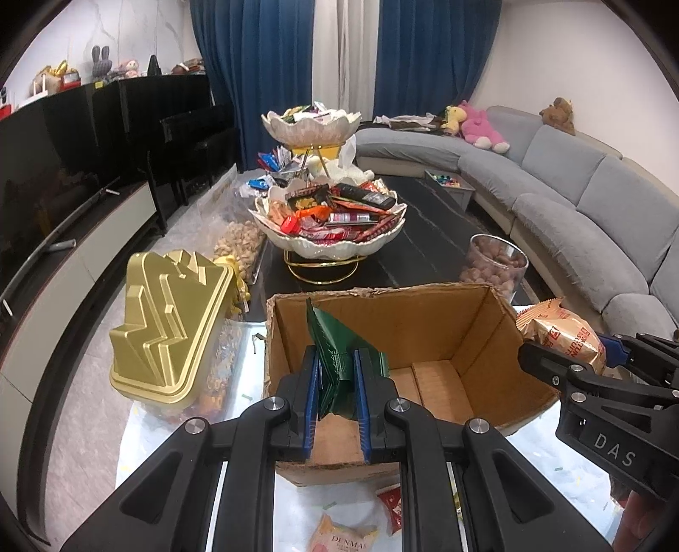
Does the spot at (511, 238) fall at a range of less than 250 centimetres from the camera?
yep
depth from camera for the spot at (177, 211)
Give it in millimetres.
1673
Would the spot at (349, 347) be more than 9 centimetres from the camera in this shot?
yep
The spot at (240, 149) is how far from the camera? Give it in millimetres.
2116
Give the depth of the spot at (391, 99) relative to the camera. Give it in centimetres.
195.2
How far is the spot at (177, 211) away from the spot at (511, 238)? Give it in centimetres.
223.1
